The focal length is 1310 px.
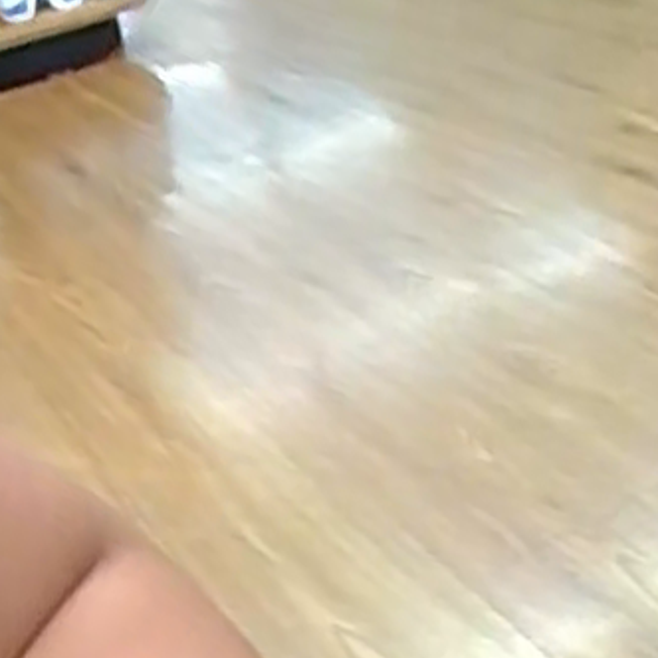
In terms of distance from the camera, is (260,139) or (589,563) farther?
(260,139)

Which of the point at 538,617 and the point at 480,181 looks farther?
the point at 480,181

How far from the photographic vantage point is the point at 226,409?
1.121m

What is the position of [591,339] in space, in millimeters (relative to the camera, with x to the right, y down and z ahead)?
(232, 9, 1165)

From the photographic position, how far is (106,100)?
1.841m

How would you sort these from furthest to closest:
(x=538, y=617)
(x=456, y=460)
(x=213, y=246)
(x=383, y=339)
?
(x=213, y=246) → (x=383, y=339) → (x=456, y=460) → (x=538, y=617)

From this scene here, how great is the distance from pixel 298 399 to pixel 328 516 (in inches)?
6.00

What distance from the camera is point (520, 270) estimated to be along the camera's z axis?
1287mm

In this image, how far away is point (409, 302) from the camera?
1241 mm

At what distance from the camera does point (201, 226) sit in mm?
1433

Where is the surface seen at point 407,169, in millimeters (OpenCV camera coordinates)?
(90, -184, 1503)

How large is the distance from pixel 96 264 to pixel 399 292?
339mm

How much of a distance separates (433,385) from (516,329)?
0.112m

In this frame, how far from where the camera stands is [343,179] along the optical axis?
1517mm

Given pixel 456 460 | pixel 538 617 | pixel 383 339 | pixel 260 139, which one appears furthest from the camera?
pixel 260 139

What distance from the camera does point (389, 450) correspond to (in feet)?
3.440

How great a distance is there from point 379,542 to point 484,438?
0.124m

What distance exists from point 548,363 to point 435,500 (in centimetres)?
18.9

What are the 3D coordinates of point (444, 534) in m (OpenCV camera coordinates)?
(0.083, 0.147, 0.952)

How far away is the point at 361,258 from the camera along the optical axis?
4.342ft

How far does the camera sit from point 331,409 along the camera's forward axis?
1.121 m

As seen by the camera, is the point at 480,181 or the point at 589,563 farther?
the point at 480,181

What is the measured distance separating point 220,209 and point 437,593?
26.52 inches
